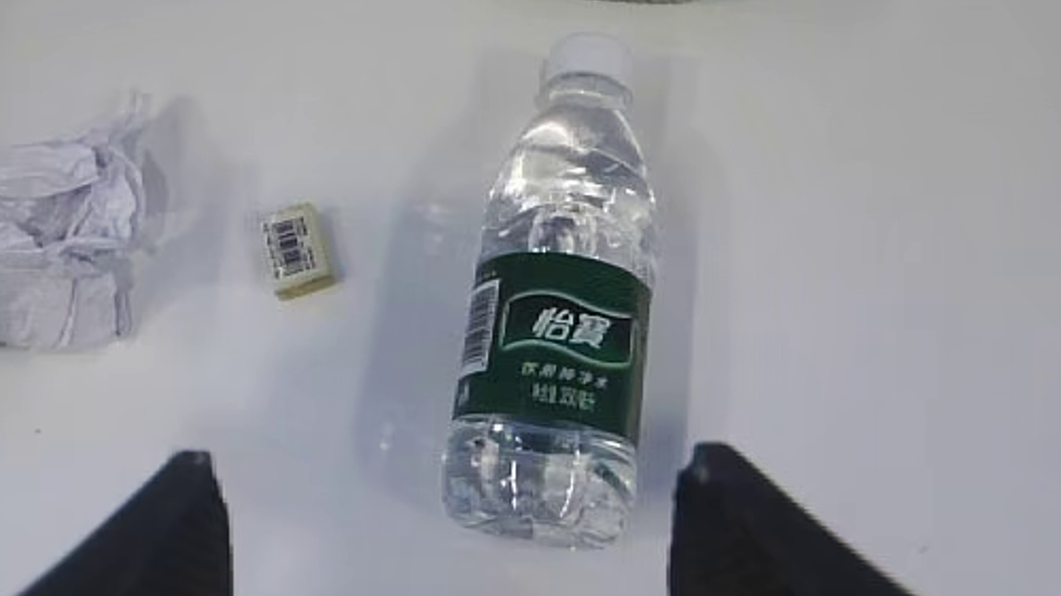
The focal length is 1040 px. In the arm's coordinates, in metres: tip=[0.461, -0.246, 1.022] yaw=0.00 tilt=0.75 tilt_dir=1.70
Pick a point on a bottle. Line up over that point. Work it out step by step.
Bottle: at (554, 321)
Going straight down, the gripper lands at: (515, 554)
Gap right in the picture ~ 0.016 m
Gap up in the picture ~ 0.066 m
Picture right, in the arm's axes = (cos(yaw), sin(yaw)) = (cos(0.00), sin(0.00)) = (1.000, 0.000)
Picture up, in the arm's axes = (-sin(yaw), cos(yaw)) = (0.000, 1.000)
Move = gap right * picture right + gap up * picture up = 0.016 * (1.000, 0.000) + 0.066 * (0.000, 1.000) = (0.016, 0.066) m
Goal = tip + move = (0.461, -0.246) + (0.016, 0.066) = (0.477, -0.180) m
Distance to move = sqrt(0.016**2 + 0.066**2) = 0.068 m
Lined up before moving (within 0.02 m)? 0.068 >= 0.02, so no
